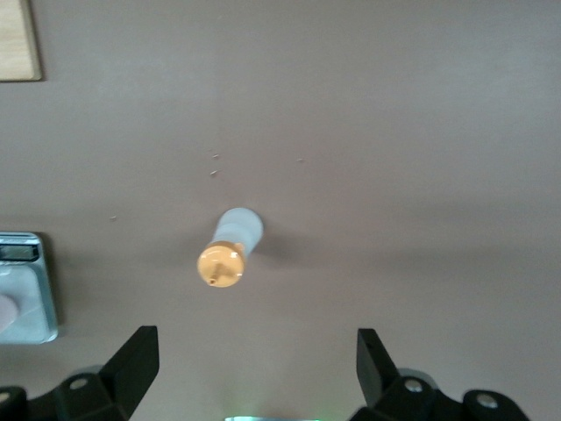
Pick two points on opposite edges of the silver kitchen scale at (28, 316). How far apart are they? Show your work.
Actual size: about 19.8 cm
Edge pixels: (28, 232), (28, 343)
Apparent size = 343 - 232 = 111 px
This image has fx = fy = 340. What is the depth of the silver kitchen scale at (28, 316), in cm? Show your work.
Distance from the camera = focal length * actual size / apparent size = 340 * 19.8 / 111 = 60.6 cm
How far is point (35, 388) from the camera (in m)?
0.660
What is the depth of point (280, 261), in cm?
56.4
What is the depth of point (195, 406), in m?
0.648
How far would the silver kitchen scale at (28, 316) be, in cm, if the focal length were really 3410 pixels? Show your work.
Distance from the camera = focal length * actual size / apparent size = 3410 * 19.8 / 111 = 608.3 cm
